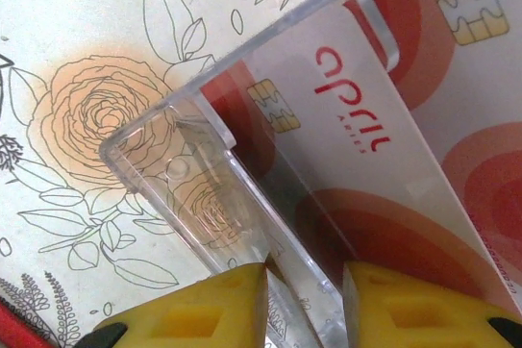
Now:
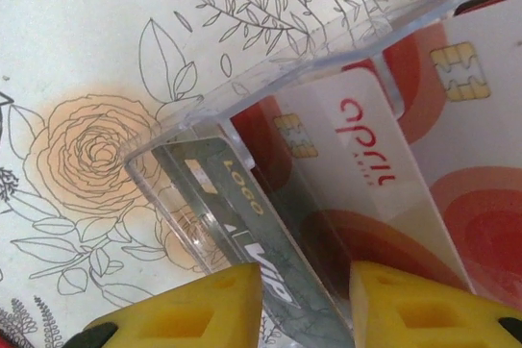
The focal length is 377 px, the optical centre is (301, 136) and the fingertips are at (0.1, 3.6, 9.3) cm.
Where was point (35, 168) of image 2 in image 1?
[39, 135]
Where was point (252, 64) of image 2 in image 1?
[265, 21]
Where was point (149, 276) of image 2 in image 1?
[163, 251]
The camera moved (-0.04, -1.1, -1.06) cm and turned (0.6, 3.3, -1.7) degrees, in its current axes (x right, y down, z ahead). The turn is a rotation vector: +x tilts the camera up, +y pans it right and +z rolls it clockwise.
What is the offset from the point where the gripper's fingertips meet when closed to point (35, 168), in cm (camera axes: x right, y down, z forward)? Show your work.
Same point in image 1: (39, 135)
Lens distortion: small
Without the rotation = (39, 135) rotated by (-0.6, -3.3, 1.7) degrees = (6, 131)
Shift in y = 131 - 168 = -37 px
Pixels from centre = 131 - 136 = -5 px
Depth = (focal length * move down - pixels from centre * move ahead) / shift = (377 * (-1.1) - (-5) * (-1.06)) / (-37) = (-414.7 - 5.3) / (-37) = -420 / (-37) = 11.4 cm
Right of the camera ≈ -8.2 cm
Down from the camera ≈ 1.0 cm
From the fingertips = (right, down, depth) - fingertips = (-8.2, 1.0, 11.4) - (0.1, 3.6, 9.3) = (-8.3, -2.6, 2.1) cm
Between the fingers? no
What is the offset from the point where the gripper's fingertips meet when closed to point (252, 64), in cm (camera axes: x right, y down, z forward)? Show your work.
Same point in image 1: (265, 21)
Lens distortion: small
Without the rotation = (265, 21) rotated by (-0.6, -3.3, 1.7) degrees = (246, 23)
Shift in y = 23 - 64 = -41 px
Pixels from centre = 23 - 136 = -113 px
Depth = (focal length * move down - pixels from centre * move ahead) / shift = (377 * (-1.1) - (-113) * (-1.06)) / (-41) = (-414.7 - 119.78) / (-41) = -534.48 / (-41) = 13.0 cm
Right of the camera = (x - centre x) * depth / focal length = (252 - 301) * 13.0 / 377 = -1.7 cm
Down from the camera = (y - centre y) * depth / focal length = (64 - 136) * 13.0 / 377 = -2.5 cm
From the fingertips = (right, down, depth) - fingertips = (-1.7, -2.5, 13.0) - (0.1, 3.6, 9.3) = (-1.8, -6.1, 3.7) cm
Between the fingers? no
